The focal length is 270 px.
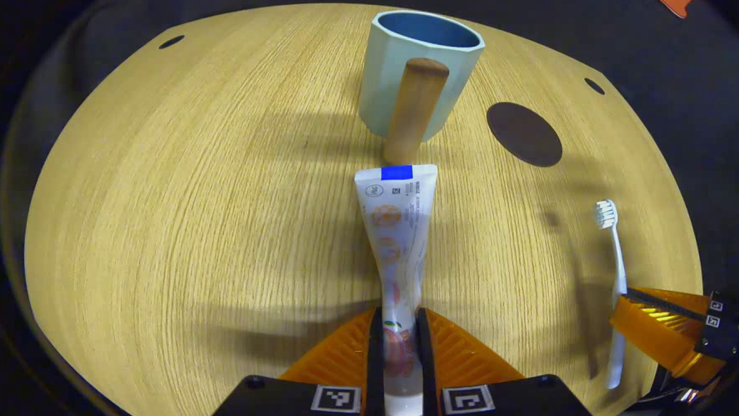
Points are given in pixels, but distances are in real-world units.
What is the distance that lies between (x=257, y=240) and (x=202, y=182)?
0.244 ft

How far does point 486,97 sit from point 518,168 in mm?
105

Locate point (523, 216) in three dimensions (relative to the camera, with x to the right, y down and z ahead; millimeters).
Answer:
(115, 7, 176)

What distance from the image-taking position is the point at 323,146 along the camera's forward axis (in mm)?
195

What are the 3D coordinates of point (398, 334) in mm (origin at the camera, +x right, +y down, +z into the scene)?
(13, 71, 118)

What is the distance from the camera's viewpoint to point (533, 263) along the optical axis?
0.528 feet

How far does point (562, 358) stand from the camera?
0.430ft

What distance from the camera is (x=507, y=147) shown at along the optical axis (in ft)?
0.680

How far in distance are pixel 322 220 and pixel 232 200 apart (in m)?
0.068

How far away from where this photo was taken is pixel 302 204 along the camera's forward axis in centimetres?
17.2

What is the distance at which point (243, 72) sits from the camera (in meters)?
0.236

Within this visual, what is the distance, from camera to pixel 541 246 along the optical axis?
16.7 centimetres

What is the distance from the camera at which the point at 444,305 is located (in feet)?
0.495

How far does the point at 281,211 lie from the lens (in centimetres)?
16.8

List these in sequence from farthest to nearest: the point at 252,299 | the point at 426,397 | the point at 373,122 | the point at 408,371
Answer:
1. the point at 373,122
2. the point at 252,299
3. the point at 408,371
4. the point at 426,397

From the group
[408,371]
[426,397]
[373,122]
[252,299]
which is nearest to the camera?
[426,397]

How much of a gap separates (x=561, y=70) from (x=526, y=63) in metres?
0.093

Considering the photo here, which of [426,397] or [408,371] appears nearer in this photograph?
[426,397]

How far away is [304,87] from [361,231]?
167 millimetres

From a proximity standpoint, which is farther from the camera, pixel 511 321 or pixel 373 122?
pixel 373 122

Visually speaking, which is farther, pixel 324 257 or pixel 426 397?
pixel 324 257

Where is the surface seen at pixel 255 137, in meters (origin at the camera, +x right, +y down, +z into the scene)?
(-0.093, -0.063, 0.195)

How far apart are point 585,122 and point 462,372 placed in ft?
1.164
